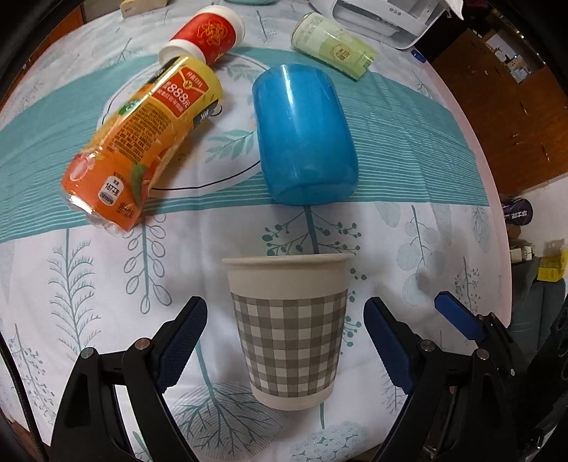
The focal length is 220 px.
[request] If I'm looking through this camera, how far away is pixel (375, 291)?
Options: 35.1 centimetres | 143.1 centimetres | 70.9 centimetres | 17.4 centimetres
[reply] 17.4 centimetres
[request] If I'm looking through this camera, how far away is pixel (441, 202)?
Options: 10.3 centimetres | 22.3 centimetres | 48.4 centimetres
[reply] 22.3 centimetres
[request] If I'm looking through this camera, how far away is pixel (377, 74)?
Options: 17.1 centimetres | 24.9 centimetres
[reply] 24.9 centimetres
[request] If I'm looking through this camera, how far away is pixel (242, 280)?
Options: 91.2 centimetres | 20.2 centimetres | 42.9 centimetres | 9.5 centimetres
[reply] 9.5 centimetres
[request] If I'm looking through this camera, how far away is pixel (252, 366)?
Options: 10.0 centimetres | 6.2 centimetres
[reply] 10.0 centimetres
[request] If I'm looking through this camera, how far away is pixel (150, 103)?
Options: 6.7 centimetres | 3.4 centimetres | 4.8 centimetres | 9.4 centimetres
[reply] 9.4 centimetres
